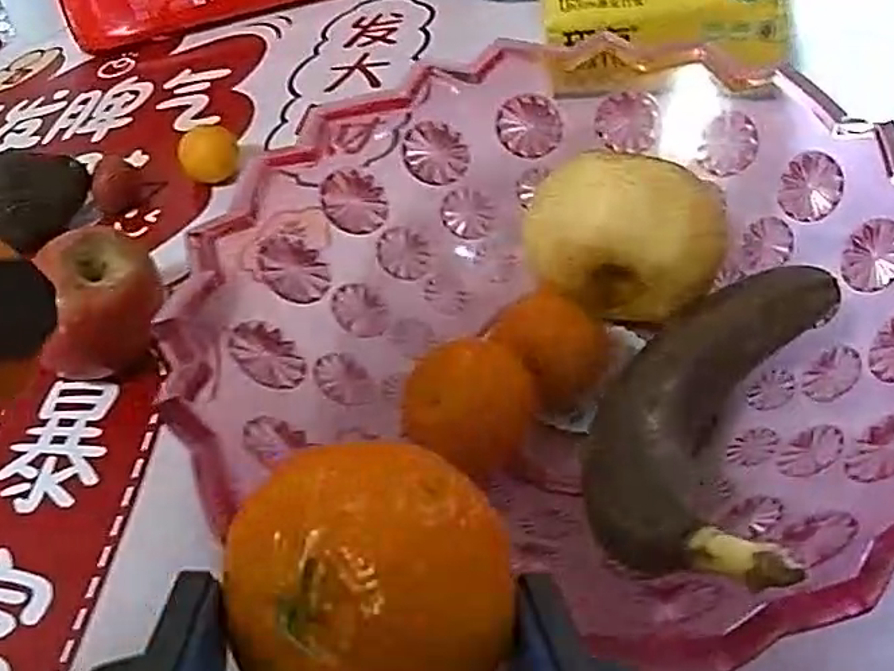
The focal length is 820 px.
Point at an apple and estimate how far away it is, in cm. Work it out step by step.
Location: (109, 293)
Opposite edges: (97, 224), (103, 375)
Size in the image = √((103 - 97)² + (375 - 224)²) = 151 px
True size ≈ 6.5 cm
Distance = focal length · true size / size in the image = 820 · 6.5 / 151 = 35.3 cm
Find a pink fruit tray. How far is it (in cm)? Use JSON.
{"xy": [372, 244], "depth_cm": 32.5}
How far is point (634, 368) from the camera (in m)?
0.258
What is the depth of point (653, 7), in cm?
37.7
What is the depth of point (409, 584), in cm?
10.3
